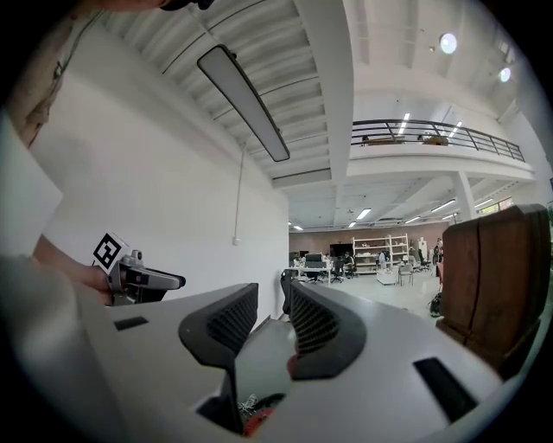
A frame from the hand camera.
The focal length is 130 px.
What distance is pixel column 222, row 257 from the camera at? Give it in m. 1.23
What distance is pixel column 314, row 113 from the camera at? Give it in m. 1.17
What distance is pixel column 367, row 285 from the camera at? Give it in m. 4.19
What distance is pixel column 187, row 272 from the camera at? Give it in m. 0.85
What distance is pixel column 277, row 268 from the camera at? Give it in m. 2.50
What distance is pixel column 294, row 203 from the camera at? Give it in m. 4.03
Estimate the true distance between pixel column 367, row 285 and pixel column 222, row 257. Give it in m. 5.54
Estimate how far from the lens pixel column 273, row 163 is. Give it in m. 2.10
